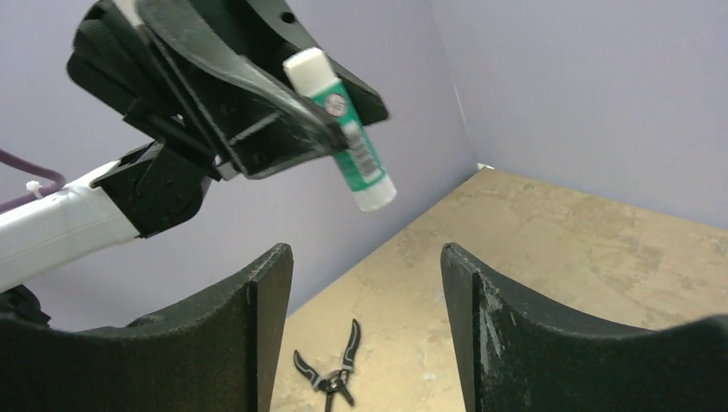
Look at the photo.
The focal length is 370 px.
> please estimate depth for the glue stick at (317, 83)
I need it in m.
Roughly 0.153 meters
> How far apart sideways are the gripper tips and the glue stick at (317, 83), and in what direction (m)?
Left: 0.020 meters
